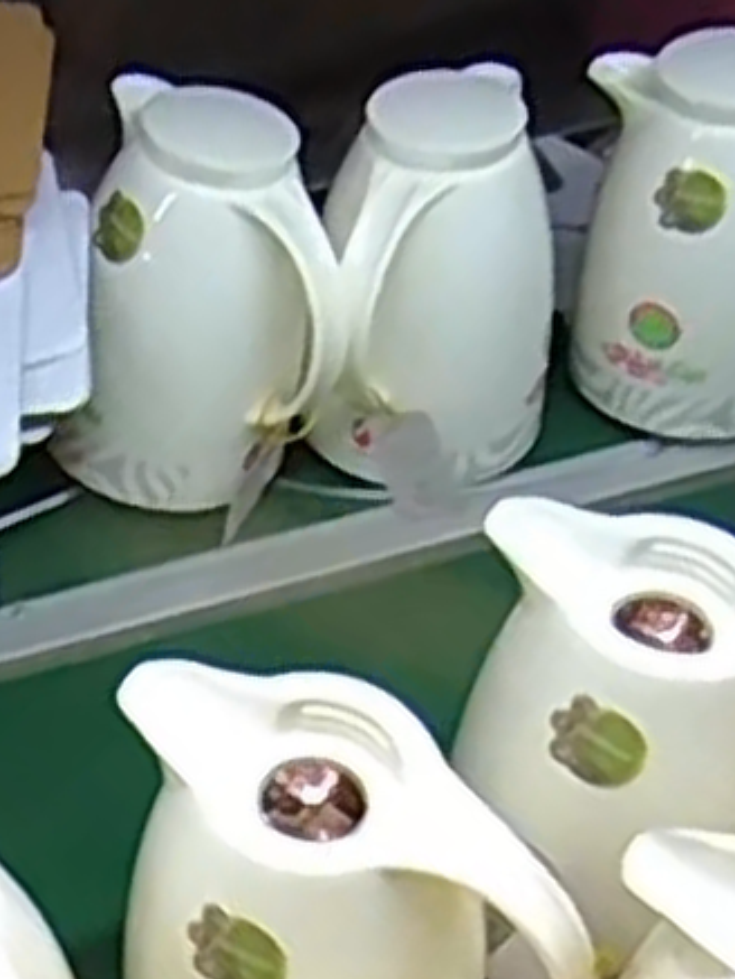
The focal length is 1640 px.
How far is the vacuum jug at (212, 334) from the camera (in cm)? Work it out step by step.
Edges: (243, 90), (170, 512)
Actual size ≈ 24.5 cm
Size in the image = √((243 − 170)² + (512 − 90)²) = 428 px
Distance from the camera = focal length × actual size ÷ size in the image = 1640 × 24.5 ÷ 428 = 93.9 cm
